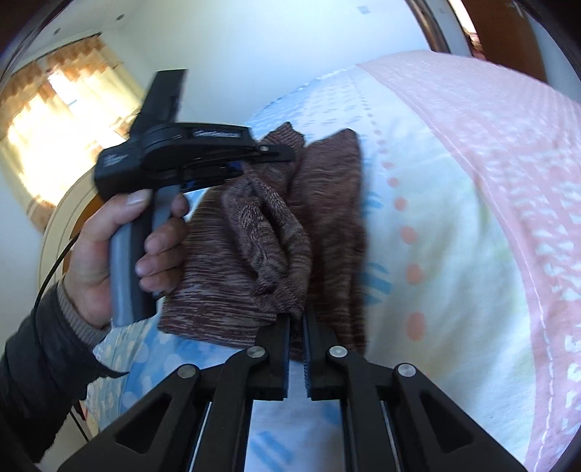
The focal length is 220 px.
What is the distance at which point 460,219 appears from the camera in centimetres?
11.5

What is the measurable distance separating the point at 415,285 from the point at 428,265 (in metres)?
0.015

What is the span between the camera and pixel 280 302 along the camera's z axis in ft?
0.372

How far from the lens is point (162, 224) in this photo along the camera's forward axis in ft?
0.460

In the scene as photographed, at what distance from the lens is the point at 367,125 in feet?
0.893

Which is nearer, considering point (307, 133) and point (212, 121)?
point (307, 133)

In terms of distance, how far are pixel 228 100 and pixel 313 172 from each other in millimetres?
2312

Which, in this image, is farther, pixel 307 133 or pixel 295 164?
pixel 307 133

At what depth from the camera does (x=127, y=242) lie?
124mm

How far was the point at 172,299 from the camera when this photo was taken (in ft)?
0.507

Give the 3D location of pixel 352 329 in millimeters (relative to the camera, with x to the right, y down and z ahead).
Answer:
(32, 43, 113)

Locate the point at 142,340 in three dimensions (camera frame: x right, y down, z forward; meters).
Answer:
(-0.205, 0.123, 0.234)

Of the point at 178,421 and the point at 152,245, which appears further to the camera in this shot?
the point at 152,245

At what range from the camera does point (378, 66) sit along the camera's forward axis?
56.8 cm

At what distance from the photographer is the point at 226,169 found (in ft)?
0.578

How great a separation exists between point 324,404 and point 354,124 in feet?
1.127

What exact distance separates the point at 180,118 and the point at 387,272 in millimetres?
2429

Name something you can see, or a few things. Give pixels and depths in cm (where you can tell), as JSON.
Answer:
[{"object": "curtained window", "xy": [47, 120]}, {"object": "dark jacket sleeve", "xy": [32, 381]}, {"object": "garment", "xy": [275, 232], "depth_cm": 13.5}]
